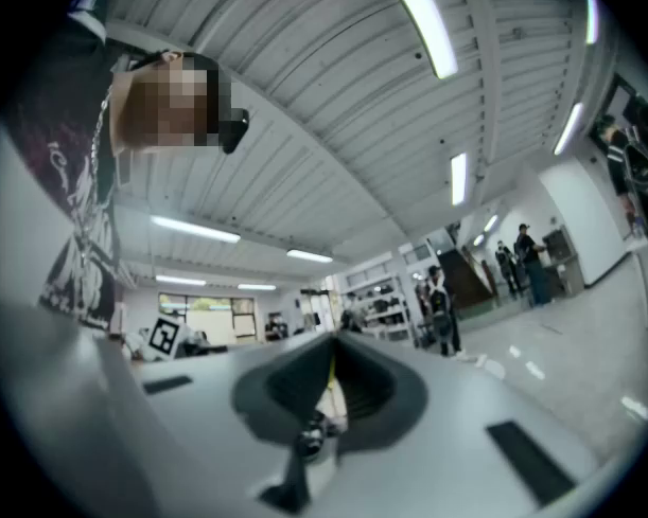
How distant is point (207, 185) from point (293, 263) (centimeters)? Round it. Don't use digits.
three hundred eighteen centimetres
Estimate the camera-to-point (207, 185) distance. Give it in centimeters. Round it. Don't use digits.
one hundred sixty-seven centimetres
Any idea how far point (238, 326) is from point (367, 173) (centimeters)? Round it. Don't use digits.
six hundred sixty-four centimetres
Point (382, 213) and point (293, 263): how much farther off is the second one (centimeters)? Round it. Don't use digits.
one hundred ninety-eight centimetres
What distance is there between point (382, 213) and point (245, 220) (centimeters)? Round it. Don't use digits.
two hundred thirty-six centimetres
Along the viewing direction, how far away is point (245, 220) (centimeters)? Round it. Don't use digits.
two hundred forty-eight centimetres
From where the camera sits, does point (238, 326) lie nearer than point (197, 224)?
no
